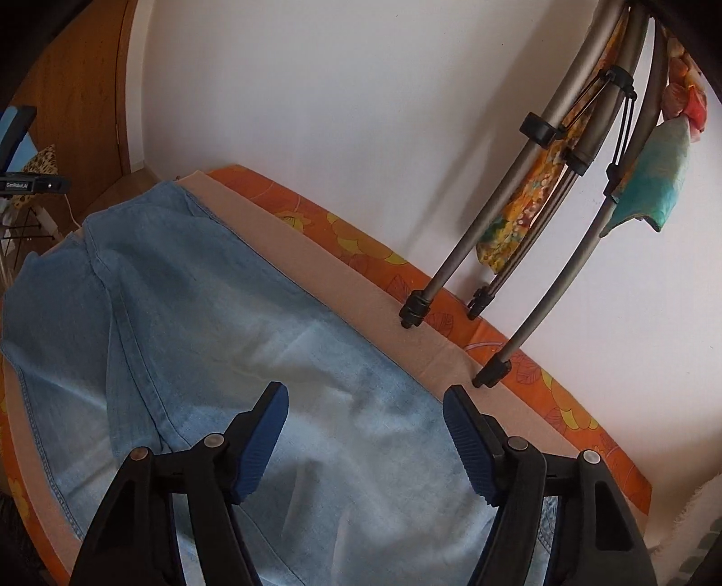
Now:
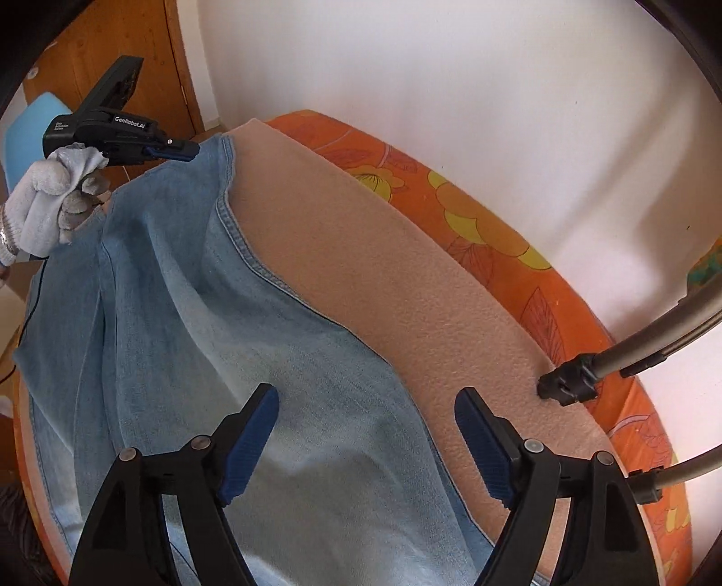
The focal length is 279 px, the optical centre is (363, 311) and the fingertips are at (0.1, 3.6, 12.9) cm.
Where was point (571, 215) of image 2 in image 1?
[417, 225]
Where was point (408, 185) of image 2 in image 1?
[313, 222]
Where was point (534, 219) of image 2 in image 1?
[395, 233]
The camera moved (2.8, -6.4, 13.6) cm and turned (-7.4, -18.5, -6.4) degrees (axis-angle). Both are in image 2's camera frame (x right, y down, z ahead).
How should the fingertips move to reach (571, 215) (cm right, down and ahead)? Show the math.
Match in image 1: (417, 225)
Lens distortion: too large to triangulate
Depth ≈ 15.5 cm
Right of the camera ≈ 15.5 cm
Down from the camera ≈ -7.1 cm
From the fingertips = (right, down, depth) - fingertips = (15.5, -7.1, 15.5) - (0.1, 3.6, 12.9) = (15.4, -10.7, 2.6) cm
Is that point where the fingertips would close? no
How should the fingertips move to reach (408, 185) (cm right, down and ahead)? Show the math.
Match in image 1: (313, 222)
Lens distortion: too large to triangulate
Depth ≈ 24.2 cm
Right of the camera ≈ 4.2 cm
Down from the camera ≈ -11.9 cm
From the fingertips = (right, down, depth) - fingertips = (4.2, -11.9, 24.2) - (0.1, 3.6, 12.9) = (4.1, -15.5, 11.3) cm
Is that point where the fingertips would close? no
